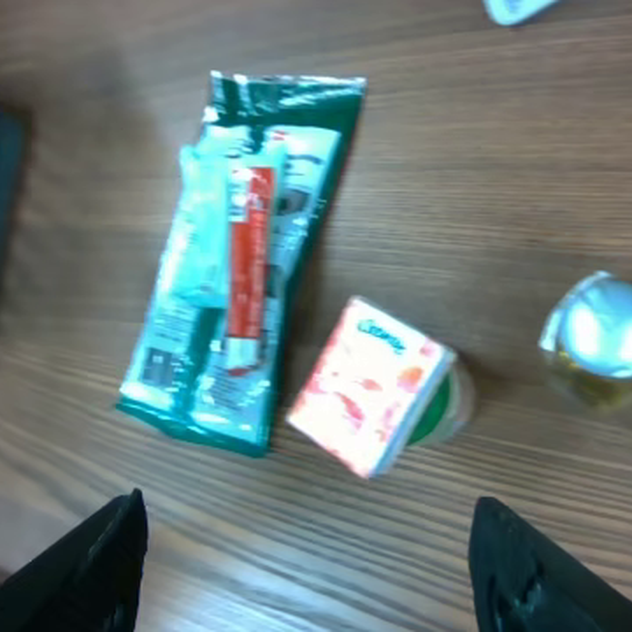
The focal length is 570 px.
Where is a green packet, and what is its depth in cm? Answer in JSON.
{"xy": [209, 404], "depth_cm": 43.2}
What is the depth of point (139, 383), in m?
0.461
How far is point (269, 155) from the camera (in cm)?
43.6
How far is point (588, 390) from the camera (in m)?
0.233
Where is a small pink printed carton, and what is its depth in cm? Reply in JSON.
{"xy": [380, 371], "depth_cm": 27.2}
